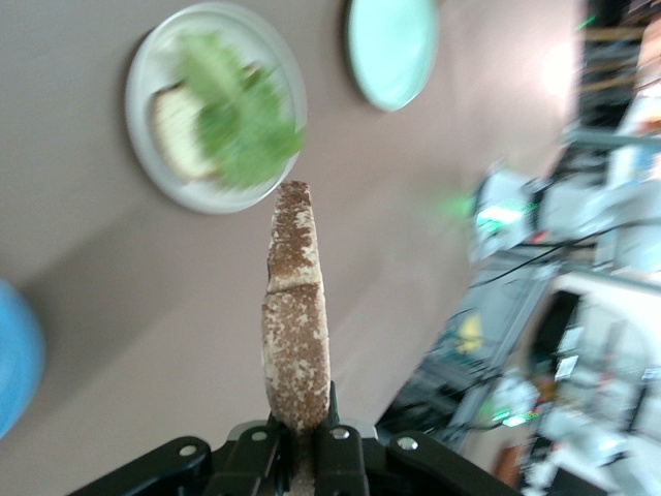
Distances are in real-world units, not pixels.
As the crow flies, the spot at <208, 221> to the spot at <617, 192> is 0.87 m.
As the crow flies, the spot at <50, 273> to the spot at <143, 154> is 0.13 m.
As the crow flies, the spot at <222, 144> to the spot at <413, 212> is 0.45 m.
